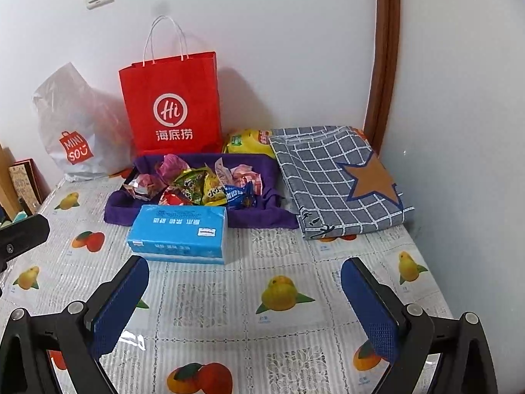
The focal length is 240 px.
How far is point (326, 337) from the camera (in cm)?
26.3
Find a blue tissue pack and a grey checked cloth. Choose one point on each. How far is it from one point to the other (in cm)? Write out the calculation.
Blue tissue pack: pixel (179, 234), depth ≈ 34.3 cm
Grey checked cloth: pixel (307, 154), depth ≈ 57.0 cm
Gap across the image ≈ 29.9 cm
Depth gap = 57.0 - 34.3 = 22.7 cm
Total distance = √(gap across the image² + depth gap²) = √(29.9² + 22.7²) = 37.5 cm
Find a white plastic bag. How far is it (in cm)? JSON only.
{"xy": [83, 128], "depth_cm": 45.7}
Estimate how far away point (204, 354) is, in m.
0.25
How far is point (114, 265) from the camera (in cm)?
35.6
